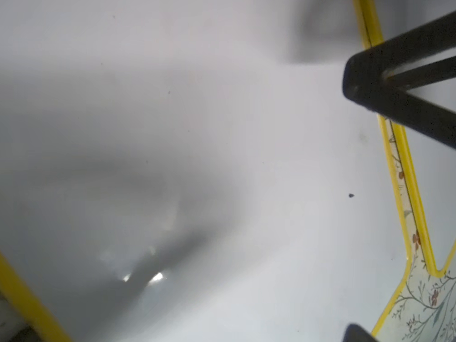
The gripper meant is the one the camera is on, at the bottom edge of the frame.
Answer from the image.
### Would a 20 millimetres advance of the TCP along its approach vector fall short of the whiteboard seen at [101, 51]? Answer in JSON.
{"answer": true}

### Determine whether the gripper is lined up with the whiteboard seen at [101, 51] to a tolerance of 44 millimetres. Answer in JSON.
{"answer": false}

